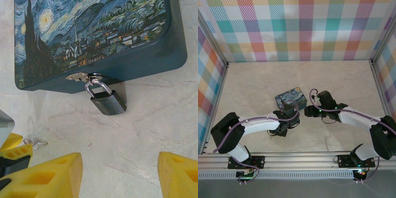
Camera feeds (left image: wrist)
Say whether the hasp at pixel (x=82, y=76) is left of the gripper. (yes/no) yes
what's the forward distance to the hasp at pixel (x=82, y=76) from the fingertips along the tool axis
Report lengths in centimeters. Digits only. 7.2
